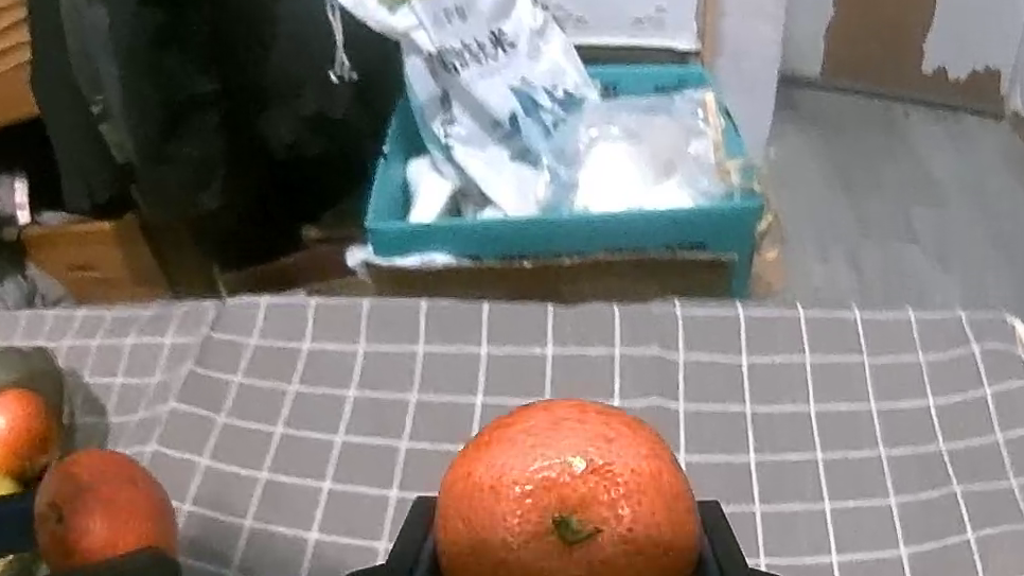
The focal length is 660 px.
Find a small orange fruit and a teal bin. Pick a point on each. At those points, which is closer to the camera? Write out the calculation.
Small orange fruit: at (566, 522), depth: about 9.0 cm
Teal bin: at (725, 225), depth: about 54.6 cm
Depths: 9.0 < 54.6
Answer: small orange fruit
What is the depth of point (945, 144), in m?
1.34
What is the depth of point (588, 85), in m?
0.66
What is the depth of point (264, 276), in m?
0.83
